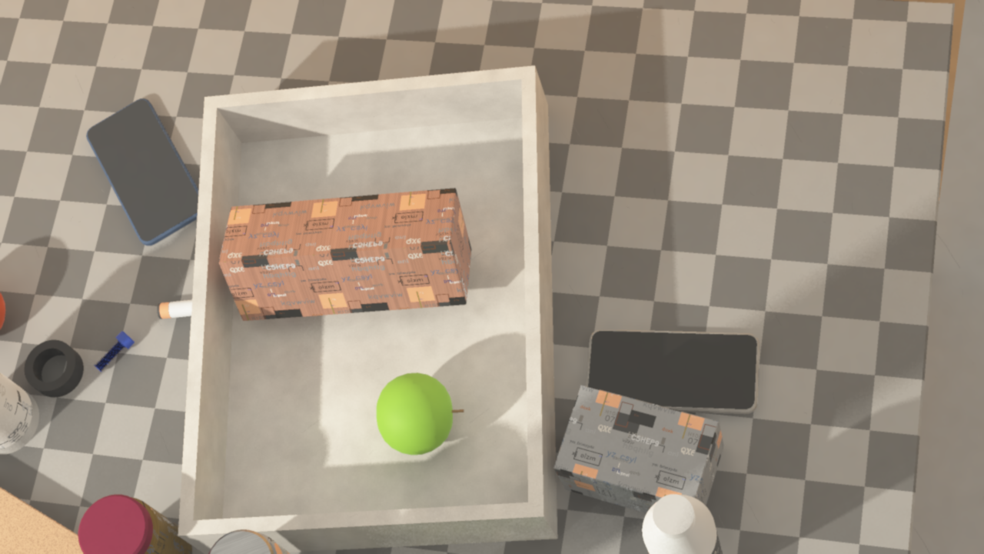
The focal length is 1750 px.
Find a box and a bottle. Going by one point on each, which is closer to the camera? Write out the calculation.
Box: pixel (347, 255), depth ≈ 146.8 cm
Bottle: pixel (680, 527), depth ≈ 126.7 cm
Compare the depths: 126.7 < 146.8
Closer: bottle
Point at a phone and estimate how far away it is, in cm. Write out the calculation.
Position in the image: (677, 368)
Edge pixels: (587, 367), (758, 374)
Span in pixels = √((758 - 587)² + (374 - 367)²) = 171 px
Actual span ≈ 14.3 cm
Distance from the camera = focal length · actual span / span in pixels = 1750 · 14.3 / 171 = 146.3 cm
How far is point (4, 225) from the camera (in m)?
1.649
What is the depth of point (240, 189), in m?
1.614
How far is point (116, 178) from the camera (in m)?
1.636
